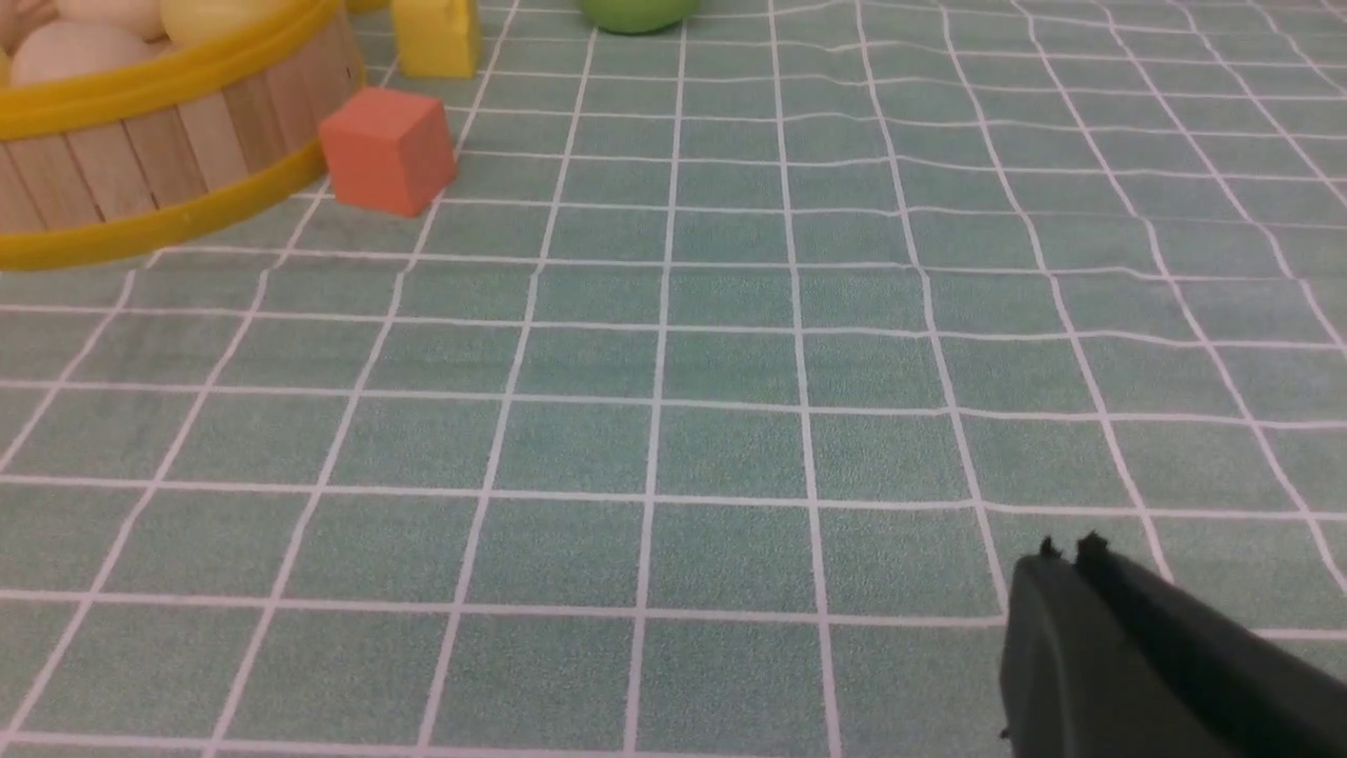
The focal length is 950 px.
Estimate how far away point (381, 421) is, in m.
0.33
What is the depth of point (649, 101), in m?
0.48
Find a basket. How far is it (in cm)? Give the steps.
Location: (159, 158)
Edge pixels: (156, 58), (198, 235)
Size in the image = sqrt((198 - 156)^2 + (235 - 58)^2) = 182 px
Real size: about 7.0 cm
Depth = focal length * real size / size in the image = 950 * 7.0 / 182 = 36.5 cm
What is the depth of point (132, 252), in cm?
38.0
